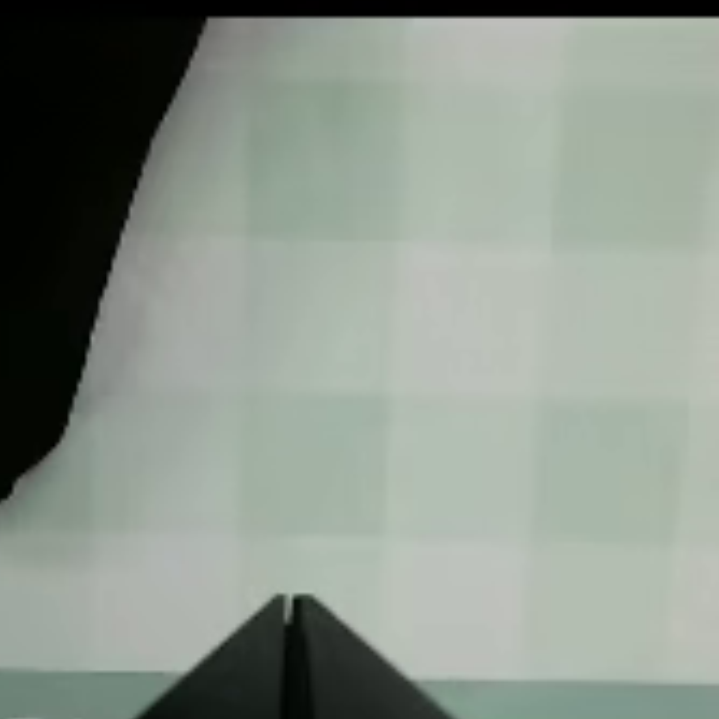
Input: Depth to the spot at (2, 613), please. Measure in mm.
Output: 270 millimeters from the camera.
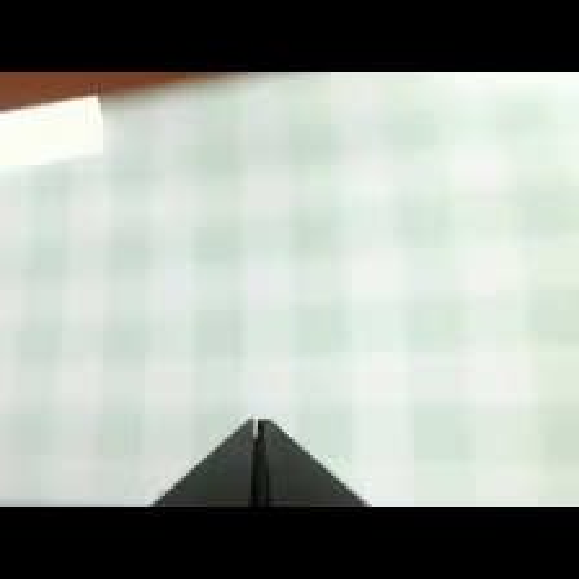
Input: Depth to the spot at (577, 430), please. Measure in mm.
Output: 388 millimeters from the camera.
